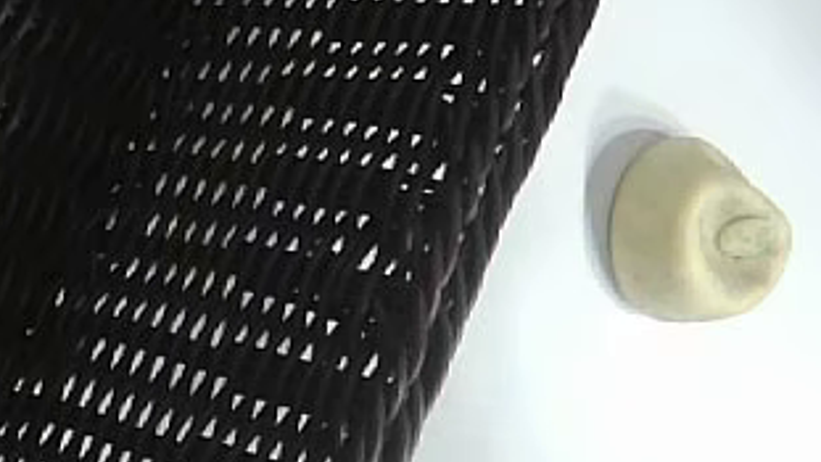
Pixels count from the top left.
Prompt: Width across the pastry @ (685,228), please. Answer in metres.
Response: approx. 0.058 m

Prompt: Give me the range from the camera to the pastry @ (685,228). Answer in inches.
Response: approx. 16.6 in

